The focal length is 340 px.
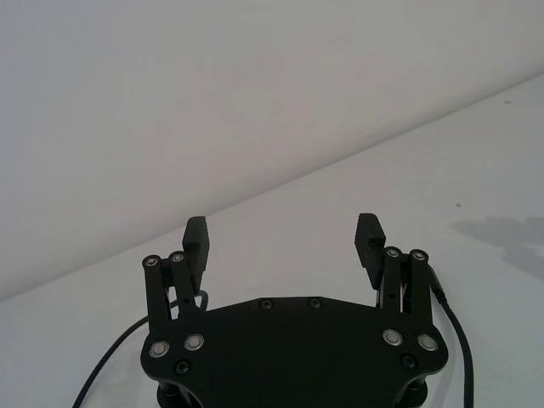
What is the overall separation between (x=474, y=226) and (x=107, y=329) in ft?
1.159

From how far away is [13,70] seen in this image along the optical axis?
1.031 feet

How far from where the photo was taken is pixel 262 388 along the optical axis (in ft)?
0.289

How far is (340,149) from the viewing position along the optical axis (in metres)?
0.482

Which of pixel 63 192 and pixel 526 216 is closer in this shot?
pixel 526 216

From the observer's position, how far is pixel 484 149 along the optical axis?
17.59 inches

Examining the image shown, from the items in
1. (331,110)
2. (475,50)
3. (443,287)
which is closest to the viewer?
(443,287)

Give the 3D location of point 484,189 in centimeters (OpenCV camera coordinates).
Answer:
(23.2, -1.0, 36.4)

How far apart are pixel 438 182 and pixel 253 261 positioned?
234 mm

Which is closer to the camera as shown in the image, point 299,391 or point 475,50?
point 299,391

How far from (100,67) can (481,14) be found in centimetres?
55.0

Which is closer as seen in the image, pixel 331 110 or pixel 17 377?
pixel 17 377

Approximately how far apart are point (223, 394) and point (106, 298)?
31.6 cm

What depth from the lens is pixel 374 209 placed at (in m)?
0.364

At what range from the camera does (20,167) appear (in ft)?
1.100

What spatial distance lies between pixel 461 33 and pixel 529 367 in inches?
19.41

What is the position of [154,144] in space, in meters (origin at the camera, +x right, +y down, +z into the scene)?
(-0.135, -0.062, 0.380)

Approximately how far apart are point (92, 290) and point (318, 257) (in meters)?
0.252

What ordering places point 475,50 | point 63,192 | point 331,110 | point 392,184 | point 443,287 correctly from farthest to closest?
1. point 475,50
2. point 331,110
3. point 392,184
4. point 63,192
5. point 443,287

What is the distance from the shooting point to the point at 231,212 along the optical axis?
0.416 m

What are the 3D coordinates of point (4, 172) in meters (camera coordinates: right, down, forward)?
(-0.268, -0.027, 0.331)

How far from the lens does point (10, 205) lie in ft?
1.116

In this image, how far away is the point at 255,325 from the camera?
0.104 metres
